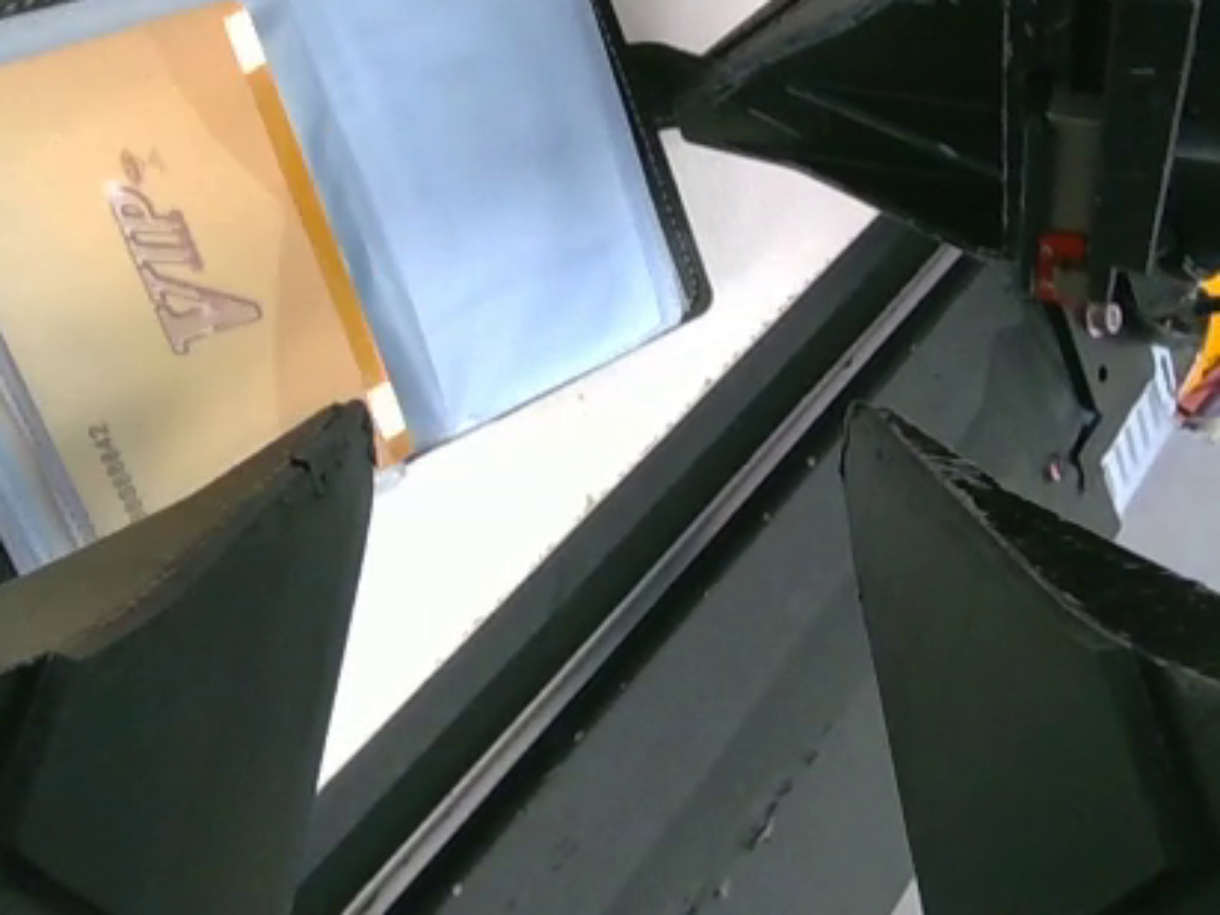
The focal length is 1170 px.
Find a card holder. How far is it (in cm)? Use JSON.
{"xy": [436, 25], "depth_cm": 22.4}
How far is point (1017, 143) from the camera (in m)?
0.193
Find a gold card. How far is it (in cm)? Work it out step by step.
Location: (119, 179)
Edge pixels: (2, 334), (320, 211)
Apparent size = √((320 − 2)² + (334 − 211)²) = 341 px
Real size ≈ 5.4 cm
Depth = focal length × real size ÷ apparent size = 1170 × 5.4 ÷ 341 = 18.5 cm
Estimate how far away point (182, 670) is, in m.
0.086
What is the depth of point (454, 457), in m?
0.237
